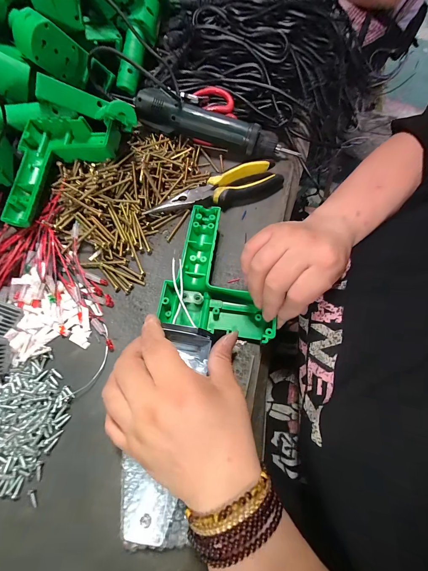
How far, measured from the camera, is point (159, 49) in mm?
429

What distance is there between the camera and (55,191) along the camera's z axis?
1.038 ft

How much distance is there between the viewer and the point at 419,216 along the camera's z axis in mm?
245

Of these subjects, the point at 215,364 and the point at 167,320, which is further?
the point at 167,320

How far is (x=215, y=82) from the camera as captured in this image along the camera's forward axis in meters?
0.414

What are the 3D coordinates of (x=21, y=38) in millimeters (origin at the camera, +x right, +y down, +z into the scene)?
(-244, -314, 324)

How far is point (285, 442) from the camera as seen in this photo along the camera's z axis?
0.872 feet

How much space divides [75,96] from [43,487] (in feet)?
1.416

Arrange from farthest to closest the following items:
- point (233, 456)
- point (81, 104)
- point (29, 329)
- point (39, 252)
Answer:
point (81, 104), point (39, 252), point (29, 329), point (233, 456)

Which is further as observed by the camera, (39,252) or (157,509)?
(39,252)

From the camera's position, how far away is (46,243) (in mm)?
307

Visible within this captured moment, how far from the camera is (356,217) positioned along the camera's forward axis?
0.861ft

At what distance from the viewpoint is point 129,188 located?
1.082 ft

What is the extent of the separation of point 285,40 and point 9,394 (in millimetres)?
590

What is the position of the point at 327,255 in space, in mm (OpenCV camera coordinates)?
(92, -25, 209)

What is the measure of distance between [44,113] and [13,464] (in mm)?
401

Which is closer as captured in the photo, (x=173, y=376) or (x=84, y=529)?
(x=173, y=376)

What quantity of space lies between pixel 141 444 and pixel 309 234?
208mm

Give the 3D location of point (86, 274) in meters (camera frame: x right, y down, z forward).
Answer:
(-0.147, -0.013, 0.293)

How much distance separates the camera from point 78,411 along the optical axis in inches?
9.29

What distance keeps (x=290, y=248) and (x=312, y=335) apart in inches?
3.44

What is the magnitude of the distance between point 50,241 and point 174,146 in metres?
0.225

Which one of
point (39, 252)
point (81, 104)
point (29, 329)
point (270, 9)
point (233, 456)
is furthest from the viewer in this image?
point (270, 9)
